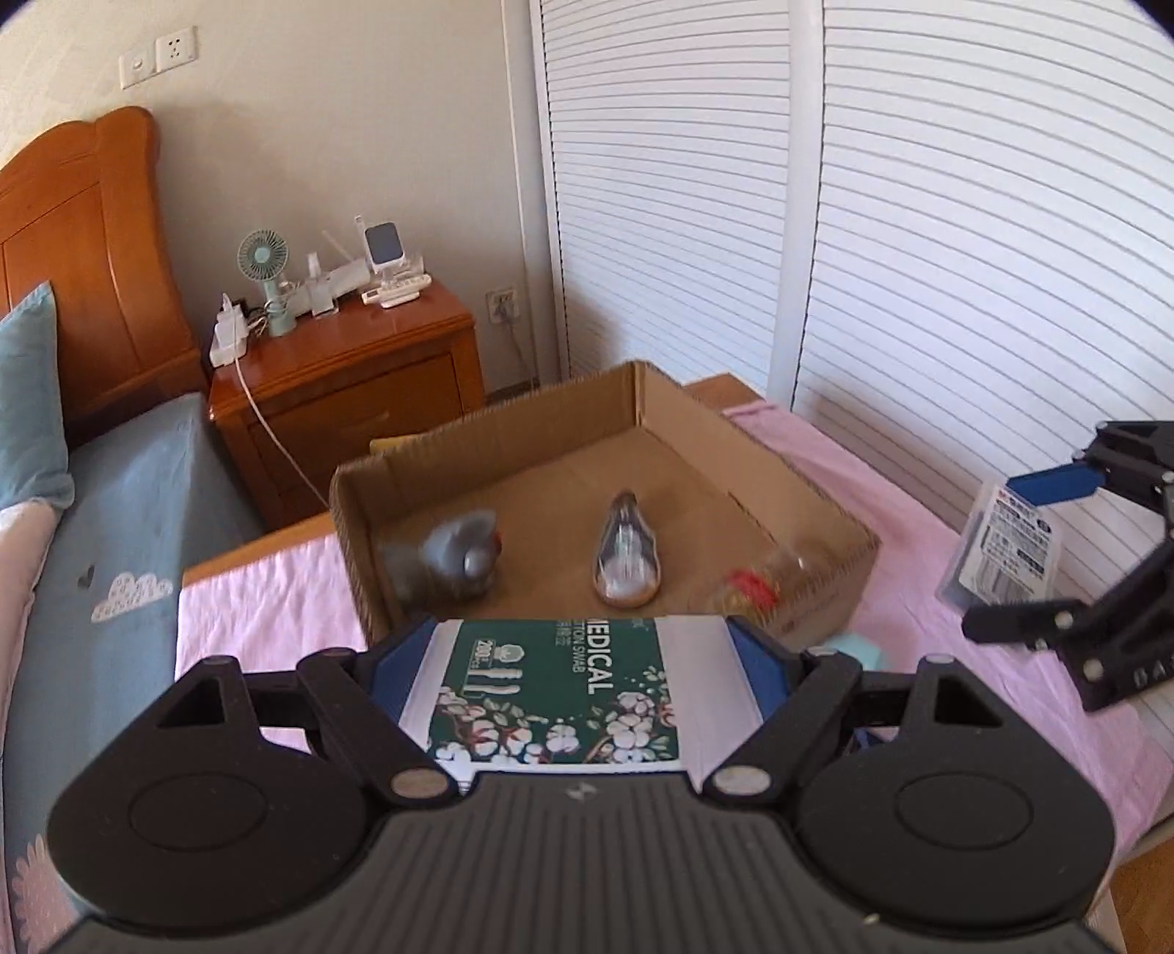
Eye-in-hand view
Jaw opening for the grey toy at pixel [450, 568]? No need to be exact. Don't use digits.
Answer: forty-five millimetres
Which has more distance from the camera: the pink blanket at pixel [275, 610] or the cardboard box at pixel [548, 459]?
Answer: the cardboard box
